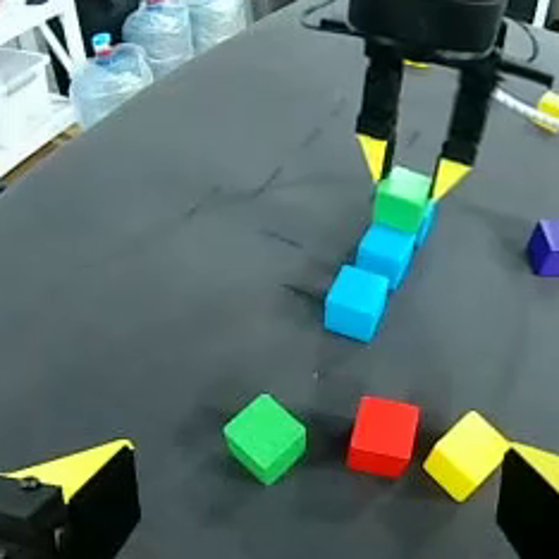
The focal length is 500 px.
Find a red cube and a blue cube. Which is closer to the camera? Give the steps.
Red cube: pixel (385, 424), depth ≈ 23.9 cm
Blue cube: pixel (354, 302), depth ≈ 29.0 cm
Comparison: 23.9 < 29.0
Answer: red cube
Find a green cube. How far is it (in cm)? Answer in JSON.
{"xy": [263, 435], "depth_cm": 23.3}
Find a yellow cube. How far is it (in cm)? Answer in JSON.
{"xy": [471, 447], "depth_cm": 22.9}
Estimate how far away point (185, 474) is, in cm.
24.6
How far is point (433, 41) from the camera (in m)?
0.198
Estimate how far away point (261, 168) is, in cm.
42.0
